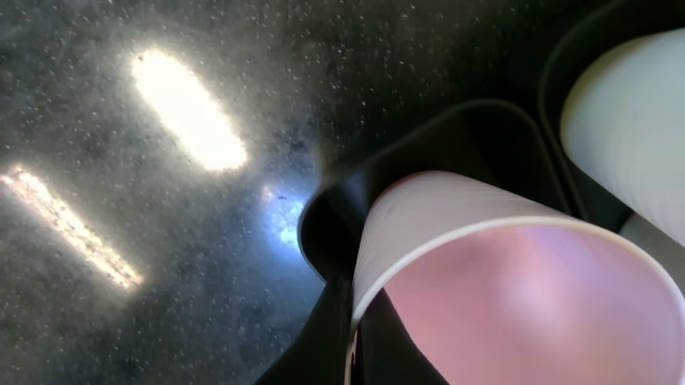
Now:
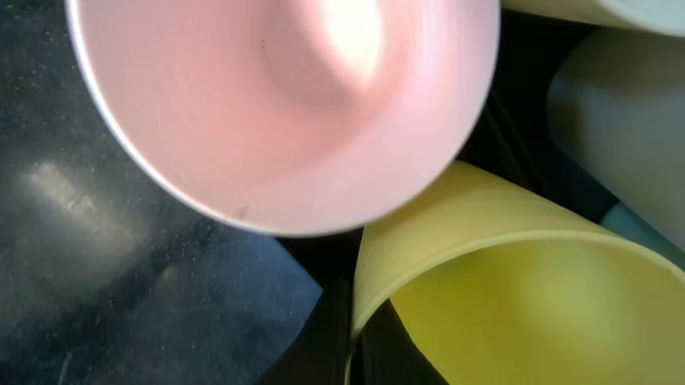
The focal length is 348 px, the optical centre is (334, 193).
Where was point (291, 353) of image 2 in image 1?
on the gripper
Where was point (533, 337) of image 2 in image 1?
out of view
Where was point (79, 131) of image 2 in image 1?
[204, 246]
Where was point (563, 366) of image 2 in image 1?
out of view
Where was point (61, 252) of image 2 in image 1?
[162, 348]
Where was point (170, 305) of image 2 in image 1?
out of view
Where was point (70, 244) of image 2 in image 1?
[172, 341]
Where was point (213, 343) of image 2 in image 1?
out of view
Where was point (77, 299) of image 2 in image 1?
out of view
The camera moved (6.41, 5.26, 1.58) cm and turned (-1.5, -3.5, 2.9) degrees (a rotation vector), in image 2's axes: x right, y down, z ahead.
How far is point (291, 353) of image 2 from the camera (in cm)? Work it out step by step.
In image 1: it moves with the camera, so can't triangulate
Estimated depth ≈ 6.7 cm
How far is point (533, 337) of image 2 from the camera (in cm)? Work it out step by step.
In image 1: out of view, so can't triangulate
Estimated depth ≈ 11.8 cm
